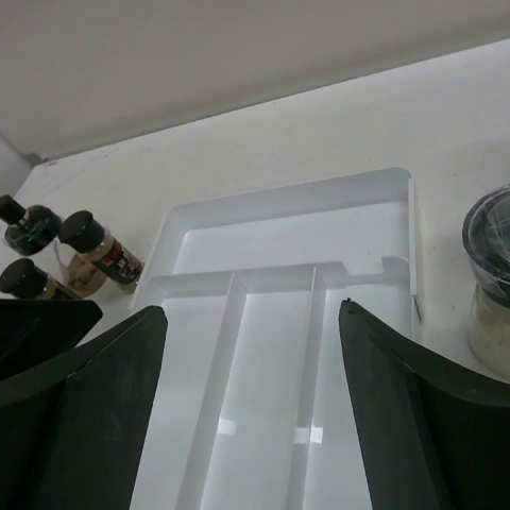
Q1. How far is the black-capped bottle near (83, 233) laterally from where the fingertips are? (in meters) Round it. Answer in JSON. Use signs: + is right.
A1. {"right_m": -0.17}

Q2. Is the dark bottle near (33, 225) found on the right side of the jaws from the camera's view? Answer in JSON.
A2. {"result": false}

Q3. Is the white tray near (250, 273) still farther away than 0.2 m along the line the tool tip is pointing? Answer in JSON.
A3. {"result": false}

